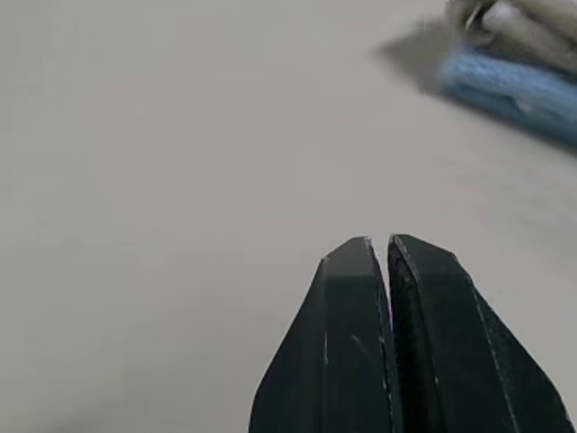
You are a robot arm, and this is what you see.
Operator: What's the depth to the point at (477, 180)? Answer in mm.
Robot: 254 millimetres from the camera.
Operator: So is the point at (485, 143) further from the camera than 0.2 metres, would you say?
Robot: Yep
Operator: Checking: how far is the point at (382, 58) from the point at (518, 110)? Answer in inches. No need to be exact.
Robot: roughly 3 inches
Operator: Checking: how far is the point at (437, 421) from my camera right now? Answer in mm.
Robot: Its depth is about 60 millimetres.
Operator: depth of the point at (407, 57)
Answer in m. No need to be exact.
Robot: Roughly 0.34 metres.
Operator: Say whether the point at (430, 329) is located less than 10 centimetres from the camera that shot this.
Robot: Yep
